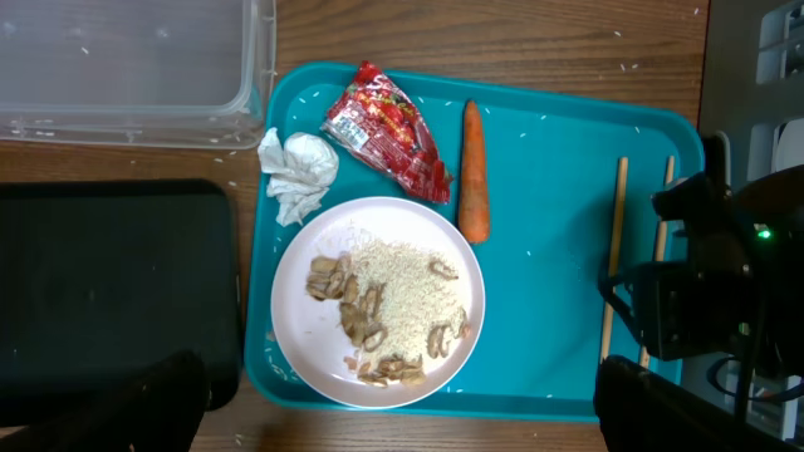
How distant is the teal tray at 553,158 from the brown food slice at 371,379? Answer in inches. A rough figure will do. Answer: About 11 in apart.
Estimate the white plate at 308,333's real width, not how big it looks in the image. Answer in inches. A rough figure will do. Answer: 7 in, roughly.
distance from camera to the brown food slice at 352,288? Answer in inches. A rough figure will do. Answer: Maybe 14 in.
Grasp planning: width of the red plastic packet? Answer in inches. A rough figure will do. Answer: I'd put it at 2 in.
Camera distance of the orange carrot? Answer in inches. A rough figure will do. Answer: It's roughly 14 in from the lens.
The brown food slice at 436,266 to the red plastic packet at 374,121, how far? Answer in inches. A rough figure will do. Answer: The distance is about 5 in.
